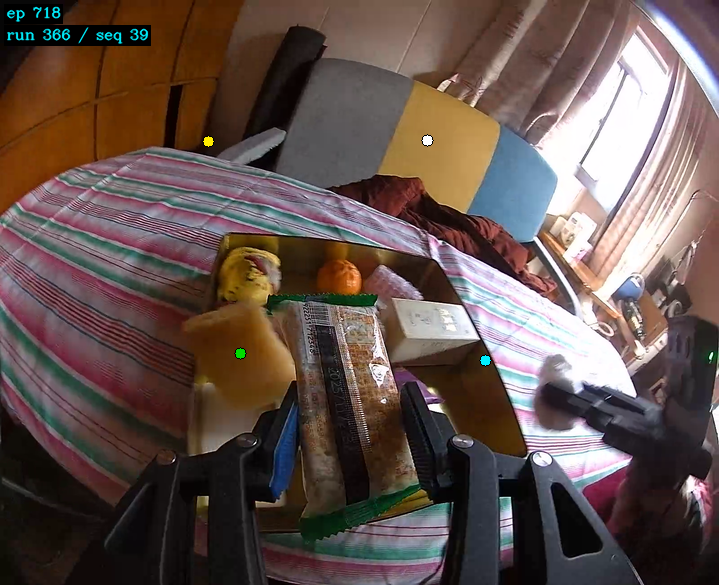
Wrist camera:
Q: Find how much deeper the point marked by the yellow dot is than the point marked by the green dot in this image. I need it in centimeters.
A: 89.8 cm
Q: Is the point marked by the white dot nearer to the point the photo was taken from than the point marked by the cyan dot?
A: Nope
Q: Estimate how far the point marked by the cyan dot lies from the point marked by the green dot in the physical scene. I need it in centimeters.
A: 24.3 cm
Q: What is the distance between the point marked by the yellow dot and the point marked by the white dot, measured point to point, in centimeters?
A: 105.2 cm
